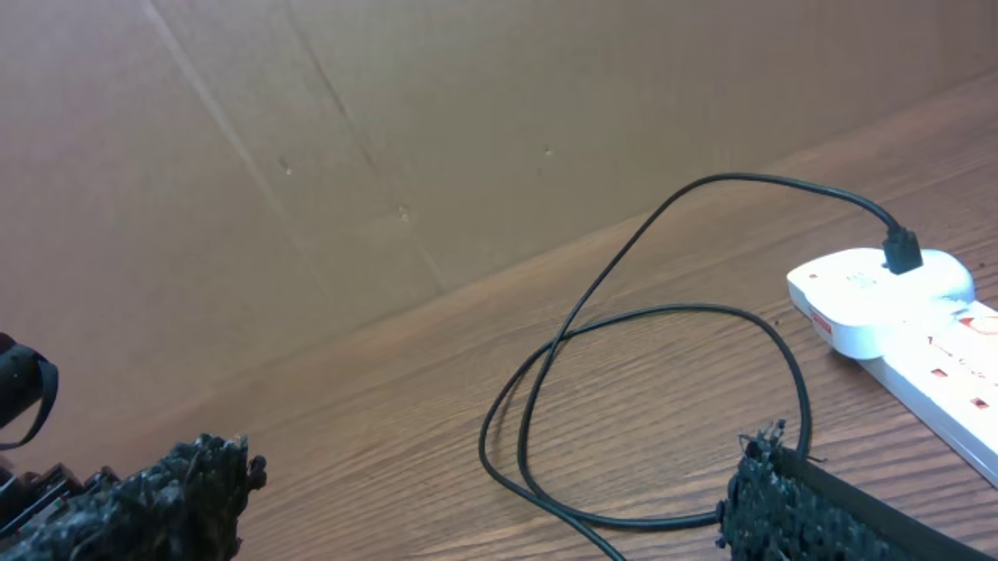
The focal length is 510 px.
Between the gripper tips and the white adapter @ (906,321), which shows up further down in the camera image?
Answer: the gripper tips
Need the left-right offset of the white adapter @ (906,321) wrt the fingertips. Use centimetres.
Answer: right: 21 centimetres
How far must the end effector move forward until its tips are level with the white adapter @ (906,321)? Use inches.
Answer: 6 inches
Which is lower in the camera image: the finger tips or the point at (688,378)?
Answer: the finger tips
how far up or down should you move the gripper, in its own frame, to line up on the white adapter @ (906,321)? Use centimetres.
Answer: down: 6 centimetres
